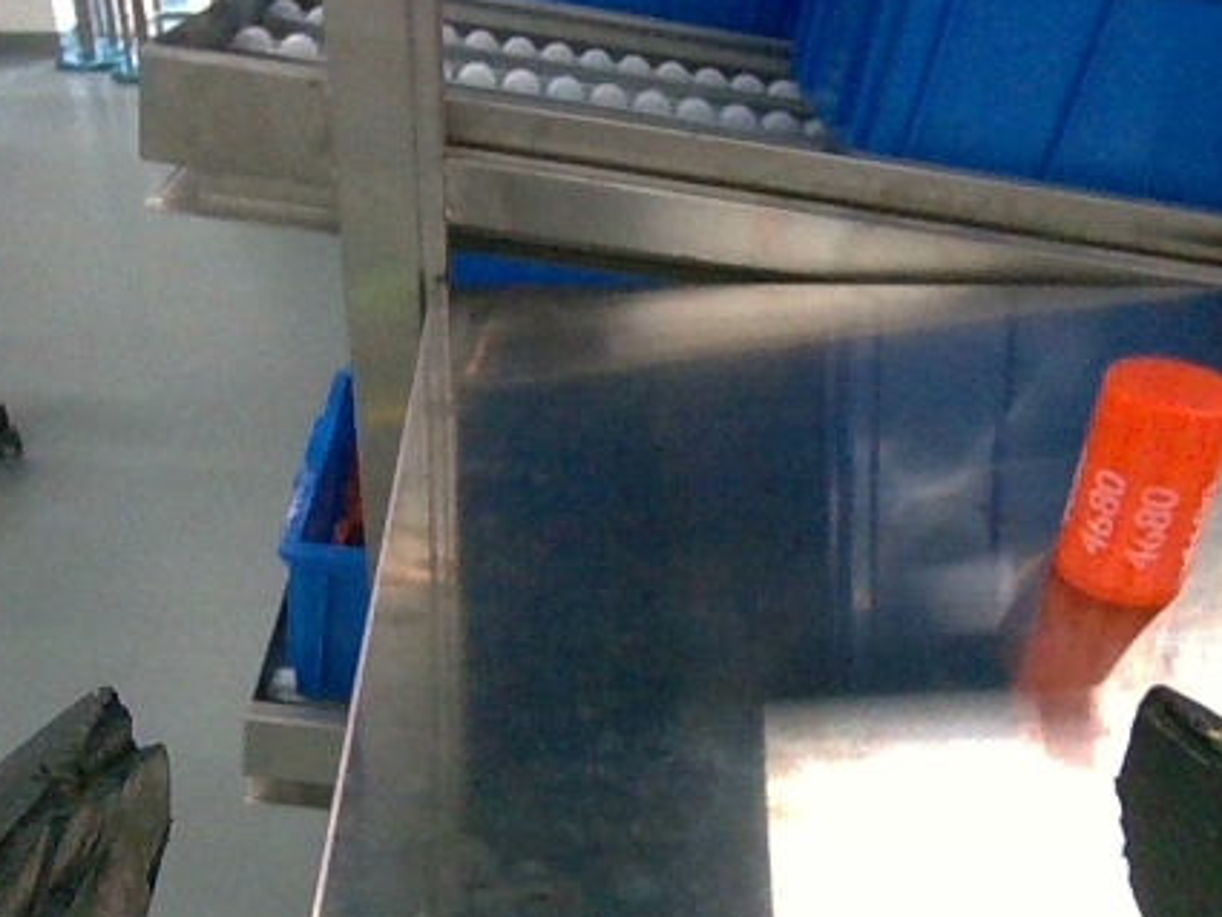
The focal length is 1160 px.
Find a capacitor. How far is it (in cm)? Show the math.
Location: (1145, 484)
Opposite edges: (1105, 600), (1185, 360)
Apparent size = sqrt((1185 - 1105)^2 + (600 - 360)^2) = 253 px
Physical size ≈ 9.3 cm
Distance from the camera = focal length * physical size / apparent size = 1160 * 9.3 / 253 = 42.6 cm
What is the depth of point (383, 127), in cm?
67.7
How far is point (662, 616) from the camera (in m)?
0.43
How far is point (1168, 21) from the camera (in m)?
0.74
